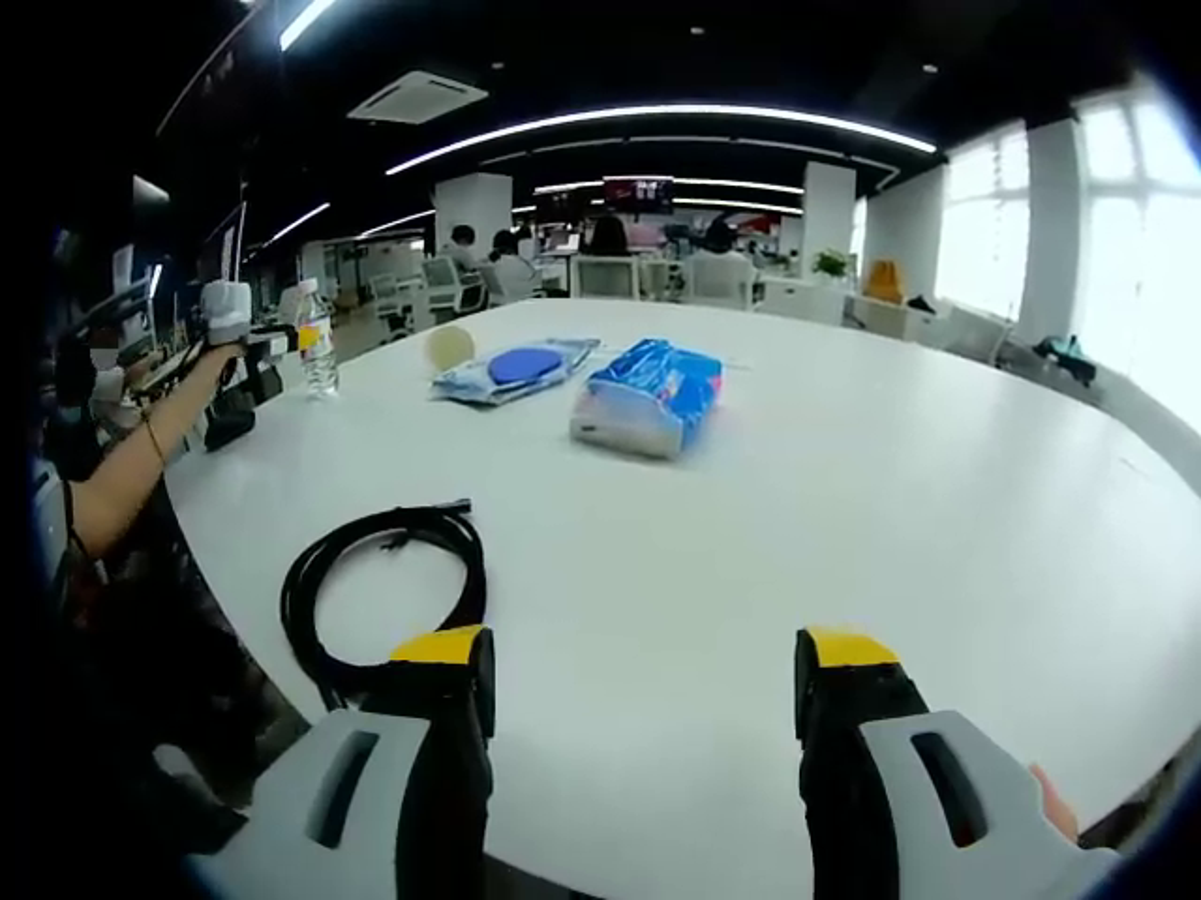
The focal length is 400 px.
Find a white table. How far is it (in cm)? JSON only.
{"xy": [881, 505], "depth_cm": 25.7}
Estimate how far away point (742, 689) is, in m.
0.144
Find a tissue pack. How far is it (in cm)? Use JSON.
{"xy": [648, 398], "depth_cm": 30.4}
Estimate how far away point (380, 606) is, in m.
0.173
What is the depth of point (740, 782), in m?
0.105
